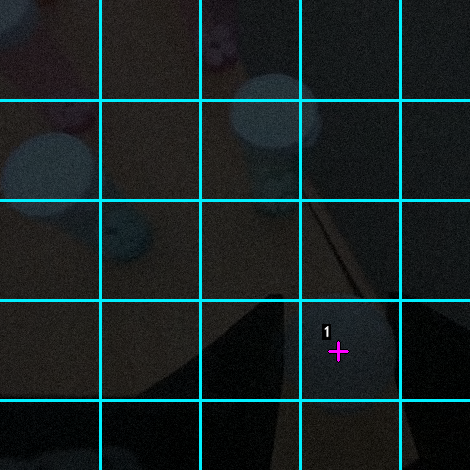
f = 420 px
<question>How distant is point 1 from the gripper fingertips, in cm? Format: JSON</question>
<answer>{"result_cm": 1.4}</answer>
